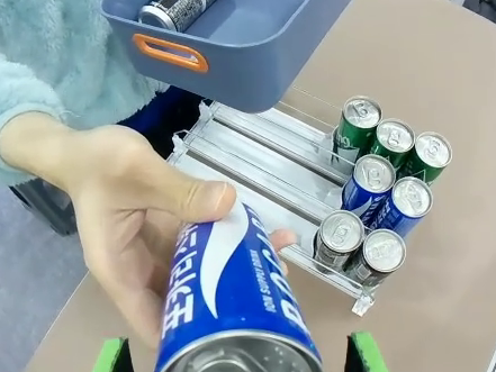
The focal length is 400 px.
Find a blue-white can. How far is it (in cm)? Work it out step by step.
Pixel: (367, 188)
Edges: (349, 178), (386, 197)
Span in the image = sqrt((386 - 349)**2 + (197 - 178)**2) = 42 px
Real span ~ 5.0 cm
Depth = focal length * real span / span in the image = 400 * 5.0 / 42 = 47.6 cm
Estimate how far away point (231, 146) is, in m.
0.64
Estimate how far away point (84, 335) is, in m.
0.55
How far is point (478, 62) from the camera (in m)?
0.70
